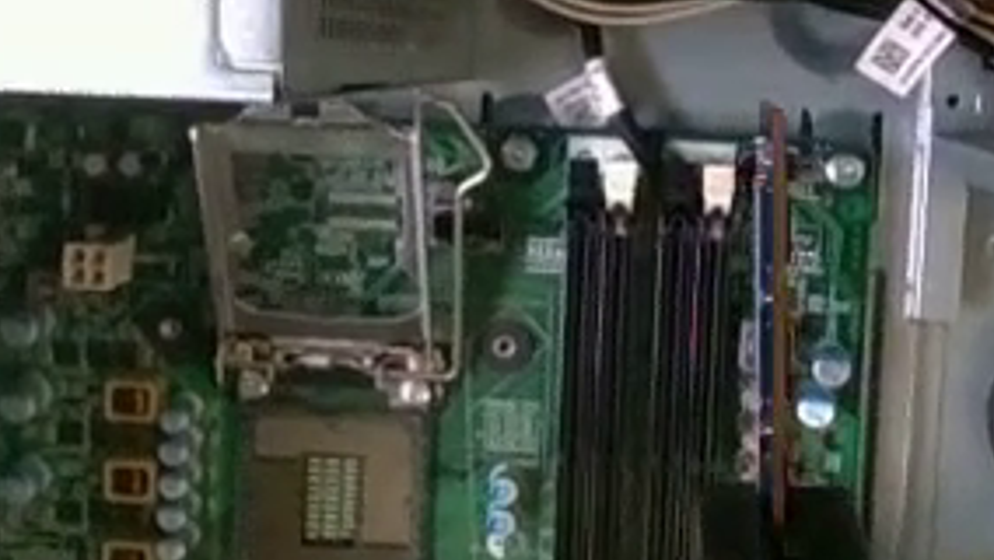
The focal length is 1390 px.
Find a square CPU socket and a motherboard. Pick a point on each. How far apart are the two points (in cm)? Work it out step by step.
Square CPU socket: pixel (330, 477), depth ≈ 31.2 cm
Motherboard: pixel (204, 407), depth ≈ 31.1 cm
Difference across the image ≈ 3.2 cm
Depth difference = 31.2 - 31.1 = 0.1 cm
Total distance = √(difference across the image² + depth difference²) = √(3.2² + 0.1²) = 3.2 cm
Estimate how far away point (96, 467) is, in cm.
31.2
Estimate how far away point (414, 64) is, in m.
0.249
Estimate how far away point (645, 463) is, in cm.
30.7
